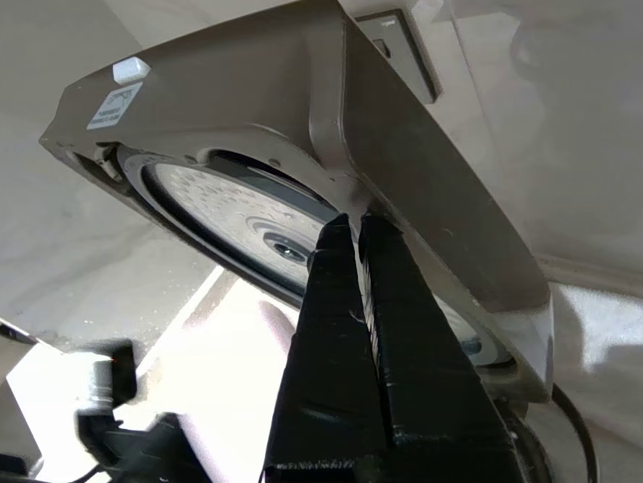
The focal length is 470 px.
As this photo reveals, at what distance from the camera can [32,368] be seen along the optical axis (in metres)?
1.06

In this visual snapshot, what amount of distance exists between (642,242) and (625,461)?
19.1 cm

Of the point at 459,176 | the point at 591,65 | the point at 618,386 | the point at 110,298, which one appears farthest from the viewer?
the point at 110,298

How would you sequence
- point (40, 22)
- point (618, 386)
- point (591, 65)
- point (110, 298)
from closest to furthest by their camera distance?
point (591, 65) → point (618, 386) → point (40, 22) → point (110, 298)

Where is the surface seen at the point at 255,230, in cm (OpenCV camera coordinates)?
(-4.0, -0.7, 28.2)

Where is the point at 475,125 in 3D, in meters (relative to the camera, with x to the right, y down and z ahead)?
(0.141, -0.106, 0.422)

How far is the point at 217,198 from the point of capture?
0.849 ft

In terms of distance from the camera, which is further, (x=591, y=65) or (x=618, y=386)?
(x=618, y=386)

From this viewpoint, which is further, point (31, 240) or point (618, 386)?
point (31, 240)

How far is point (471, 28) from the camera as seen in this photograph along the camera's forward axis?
0.34m

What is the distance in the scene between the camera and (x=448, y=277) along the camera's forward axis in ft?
0.54

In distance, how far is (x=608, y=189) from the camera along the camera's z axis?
0.39 metres

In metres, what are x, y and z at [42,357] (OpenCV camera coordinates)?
(-0.666, 0.275, 1.090)

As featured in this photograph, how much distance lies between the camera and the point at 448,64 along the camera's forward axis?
0.38 m

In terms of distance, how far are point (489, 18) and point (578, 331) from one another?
1.036ft

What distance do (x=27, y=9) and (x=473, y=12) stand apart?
569 millimetres

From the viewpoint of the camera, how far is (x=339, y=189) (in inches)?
5.25

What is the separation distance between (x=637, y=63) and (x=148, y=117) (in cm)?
29.5

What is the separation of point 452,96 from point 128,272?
572 mm

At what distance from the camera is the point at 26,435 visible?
0.96 meters

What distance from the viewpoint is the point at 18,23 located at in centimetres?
58.9

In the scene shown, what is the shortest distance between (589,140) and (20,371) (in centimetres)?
125.3
